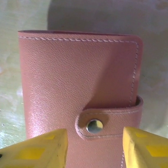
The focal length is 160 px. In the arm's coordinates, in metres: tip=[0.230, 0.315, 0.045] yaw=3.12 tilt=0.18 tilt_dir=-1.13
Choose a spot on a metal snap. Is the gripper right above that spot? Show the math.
Metal snap: at (95, 126)
Where the gripper would land: (95, 130)
Error right in the image ≈ 0.000 m
Error up in the image ≈ 0.003 m
Image right, in the arm's axes = (cos(yaw), sin(yaw)) = (cos(3.12), sin(3.12)) = (-1.000, 0.022)
Image up, in the arm's axes = (-sin(yaw), cos(yaw)) = (-0.022, -1.000)
Move = error right · image right + error up · image up = 0.000 · (-1.000, 0.022) + 0.003 · (-0.022, -1.000) = (0.000, -0.003) m
Goal = tip + move = (0.230, 0.315) + (0.000, -0.003) = (0.230, 0.312) m
Distance to move = √(0.000² + (-0.003)²) = 0.003 m
Lined up (within 0.02 m)? 0.003 < 0.02, so yes
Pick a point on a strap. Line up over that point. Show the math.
Strap: at (124, 111)
Where the gripper would land: (95, 130)
Error right in the image ≈ 0.017 m
Error up in the image ≈ 0.010 m
Image right, in the arm's axes = (cos(yaw), sin(yaw)) = (cos(3.12), sin(3.12)) = (-1.000, 0.022)
Image up, in the arm's axes = (-sin(yaw), cos(yaw)) = (-0.022, -1.000)
Move = error right · image right + error up · image up = 0.017 · (-1.000, 0.022) + 0.010 · (-0.022, -1.000) = (-0.017, -0.010) m
Goal = tip + move = (0.230, 0.315) + (-0.017, -0.010) = (0.213, 0.305) m
Distance to move = √((-0.017)² + (-0.010)²) = 0.01972 m
Lined up before the move (within 0.02 m)? 0.01972 < 0.02, so yes
